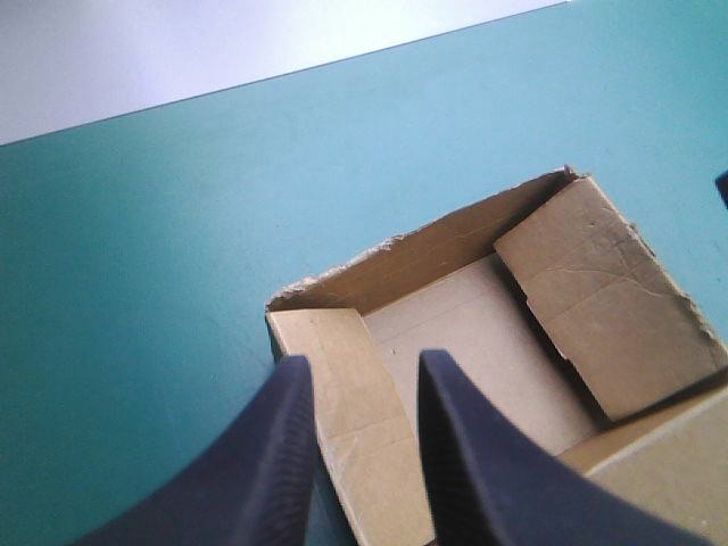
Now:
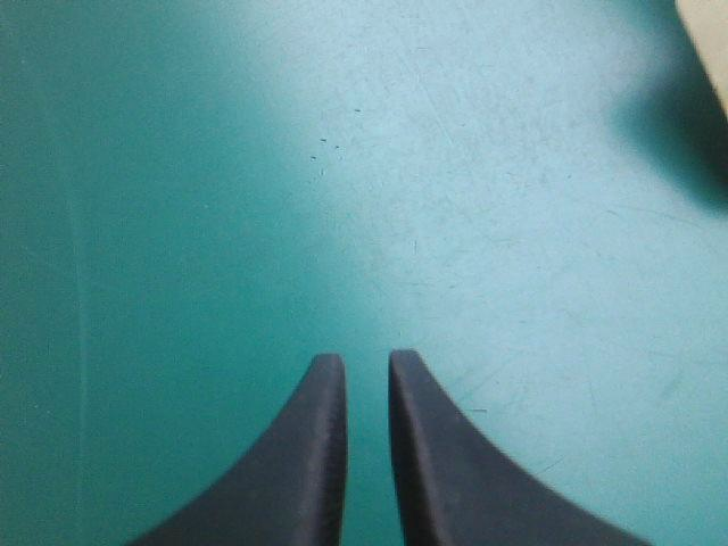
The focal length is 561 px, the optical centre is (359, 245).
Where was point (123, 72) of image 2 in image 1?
[46, 464]
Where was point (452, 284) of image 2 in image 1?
out of view
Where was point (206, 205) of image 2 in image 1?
out of view
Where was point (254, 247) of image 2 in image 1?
out of view
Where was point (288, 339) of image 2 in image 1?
out of view
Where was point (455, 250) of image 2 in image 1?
out of view
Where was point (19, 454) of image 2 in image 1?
out of view
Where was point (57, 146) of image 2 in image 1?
out of view
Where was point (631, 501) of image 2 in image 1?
out of view
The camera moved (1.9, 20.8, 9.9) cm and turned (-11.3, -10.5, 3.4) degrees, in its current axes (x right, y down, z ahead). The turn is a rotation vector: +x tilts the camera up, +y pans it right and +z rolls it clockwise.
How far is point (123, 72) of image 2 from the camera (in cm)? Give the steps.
Same point in image 1: (46, 464)
Lens distortion: small
With the camera's turn undone = (46, 464) rotated by (11.3, 10.5, -3.4) degrees = (191, 346)
Disparity in y = 346 - 72 = 274 px
Pixels from centre = 346 - 245 = 101 px
Depth = (focal length × move down - pixels from centre × move ahead) / disparity = (561 × 20.8 - 101 × 9.9) / 274 = (11668.8 - 999.9) / 274 = 10668.9 / 274 = 38.9 cm
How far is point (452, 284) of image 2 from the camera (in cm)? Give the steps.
Same point in image 1: out of view, so can't triangulate
Depth ≈ 32.1 cm
